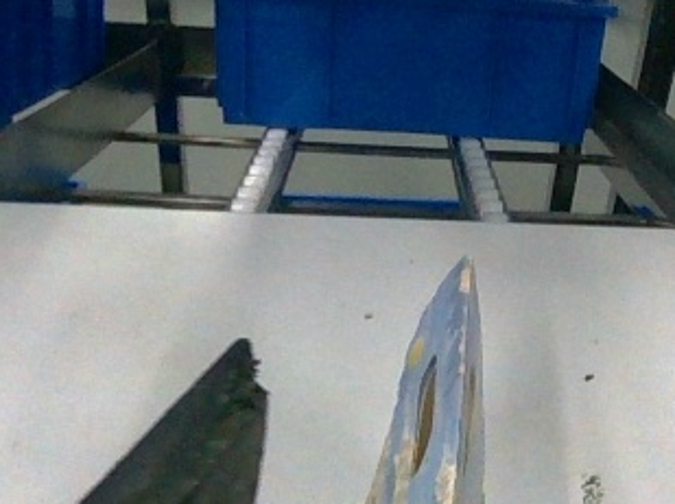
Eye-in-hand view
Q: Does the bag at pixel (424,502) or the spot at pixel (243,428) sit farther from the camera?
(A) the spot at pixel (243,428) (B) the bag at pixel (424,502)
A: (B)
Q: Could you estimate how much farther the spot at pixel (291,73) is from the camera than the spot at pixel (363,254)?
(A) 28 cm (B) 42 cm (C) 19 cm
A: (B)
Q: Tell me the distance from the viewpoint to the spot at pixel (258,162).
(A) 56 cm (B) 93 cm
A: (B)
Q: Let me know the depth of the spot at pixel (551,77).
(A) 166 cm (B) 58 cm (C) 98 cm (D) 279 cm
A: (C)
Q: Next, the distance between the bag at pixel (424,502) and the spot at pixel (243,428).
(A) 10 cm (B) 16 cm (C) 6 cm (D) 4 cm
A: (B)
